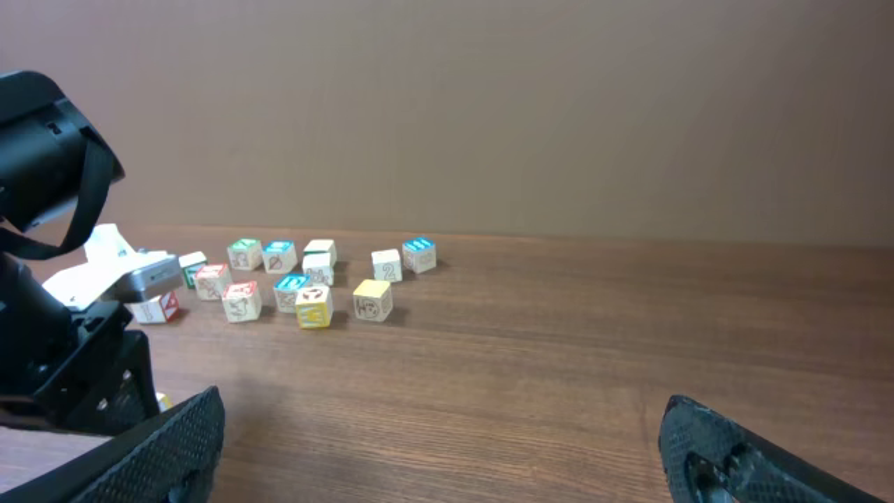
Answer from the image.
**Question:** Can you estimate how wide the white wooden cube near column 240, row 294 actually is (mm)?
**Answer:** 36 mm

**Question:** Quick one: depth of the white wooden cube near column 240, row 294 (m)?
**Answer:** 0.461 m

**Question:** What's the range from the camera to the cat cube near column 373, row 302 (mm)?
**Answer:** 448 mm

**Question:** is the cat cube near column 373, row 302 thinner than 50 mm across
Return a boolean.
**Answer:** true

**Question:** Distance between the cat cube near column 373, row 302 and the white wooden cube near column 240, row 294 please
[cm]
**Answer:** 13.9 cm

